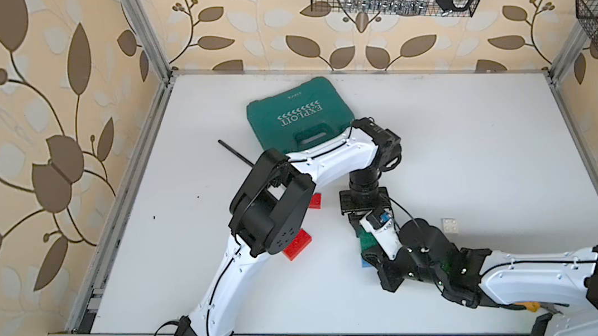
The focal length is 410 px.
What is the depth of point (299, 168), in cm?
58.7
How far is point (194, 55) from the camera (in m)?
1.219
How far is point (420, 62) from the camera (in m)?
1.236
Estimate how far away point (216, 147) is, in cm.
106.6
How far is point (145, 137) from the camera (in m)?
1.151
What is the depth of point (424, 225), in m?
0.675
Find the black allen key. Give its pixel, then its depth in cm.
(229, 148), 106.0 cm
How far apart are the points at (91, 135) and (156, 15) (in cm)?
37.4
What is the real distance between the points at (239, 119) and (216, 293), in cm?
54.7
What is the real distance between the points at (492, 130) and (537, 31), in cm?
31.3
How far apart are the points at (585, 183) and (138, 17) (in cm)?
121.7
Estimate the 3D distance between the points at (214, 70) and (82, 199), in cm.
52.4
